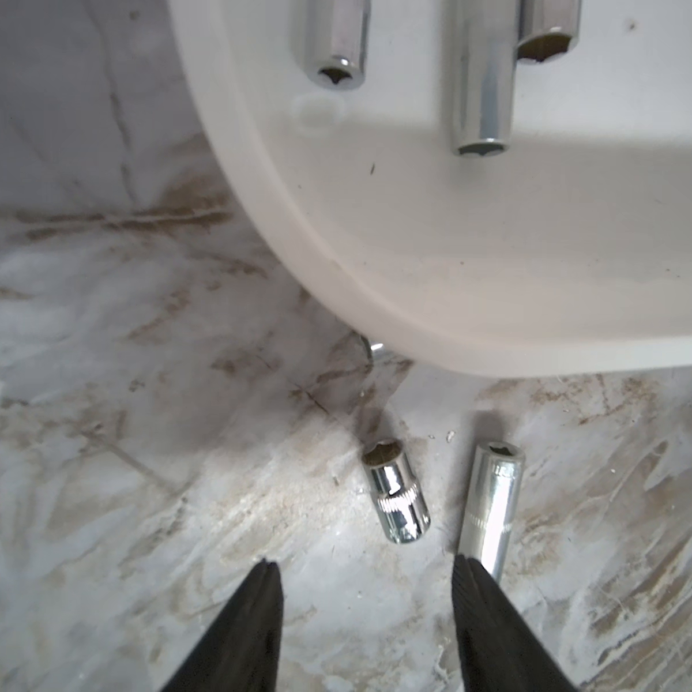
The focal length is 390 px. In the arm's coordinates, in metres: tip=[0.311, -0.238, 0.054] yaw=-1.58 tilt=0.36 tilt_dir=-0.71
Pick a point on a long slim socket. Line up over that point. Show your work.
Long slim socket: pixel (485, 41)
Spot straight below the gripper: (341, 491)
Offset right in the image ≈ 0.038 m
Offset up in the image ≈ 0.126 m
Image right, in the arm's axes = (cos(yaw), sin(yaw)) = (cos(-1.58), sin(-1.58)) = (-0.009, -1.000)
Image up, in the arm's axes = (-sin(yaw), cos(yaw)) = (1.000, -0.009)
Move = offset right * image right + offset up * image up = 0.038 * (-0.009, -1.000) + 0.126 * (1.000, -0.009) = (0.126, -0.039) m
New position = tip + move = (0.311, -0.238) + (0.126, -0.039) = (0.437, -0.277) m
Distance to move = sqrt(0.126^2 + (-0.039)^2) = 0.132 m
Lined up already (within 0.02 m)? 0.132 >= 0.02, so no
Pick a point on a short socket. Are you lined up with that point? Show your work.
Short socket: pixel (397, 493)
Spot straight below the gripper: (341, 491)
Offset right in the image ≈ 0.016 m
Offset up in the image ≈ 0.006 m
Image right, in the arm's axes = (cos(yaw), sin(yaw)) = (cos(-1.58), sin(-1.58)) = (-0.009, -1.000)
Image up, in the arm's axes = (-sin(yaw), cos(yaw)) = (1.000, -0.009)
Move = offset right * image right + offset up * image up = 0.016 * (-0.009, -1.000) + 0.006 * (1.000, -0.009) = (0.006, -0.016) m
New position = tip + move = (0.311, -0.238) + (0.006, -0.016) = (0.317, -0.254) m
Distance to move = sqrt(0.006^2 + (-0.016)^2) = 0.017 m
Lined up (within 0.02 m)? 0.017 < 0.02, so yes
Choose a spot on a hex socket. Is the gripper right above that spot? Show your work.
Hex socket: pixel (500, 459)
Spot straight below the gripper: (341, 491)
Offset right in the image ≈ 0.052 m
Offset up in the image ≈ 0.012 m
Image right, in the arm's axes = (cos(yaw), sin(yaw)) = (cos(-1.58), sin(-1.58)) = (-0.009, -1.000)
Image up, in the arm's axes = (-sin(yaw), cos(yaw)) = (1.000, -0.009)
Move = offset right * image right + offset up * image up = 0.052 * (-0.009, -1.000) + 0.012 * (1.000, -0.009) = (0.012, -0.052) m
New position = tip + move = (0.311, -0.238) + (0.012, -0.052) = (0.323, -0.290) m
Distance to move = sqrt(0.012^2 + (-0.052)^2) = 0.053 m
Lined up (within 0.02 m)? 0.053 >= 0.02, so no
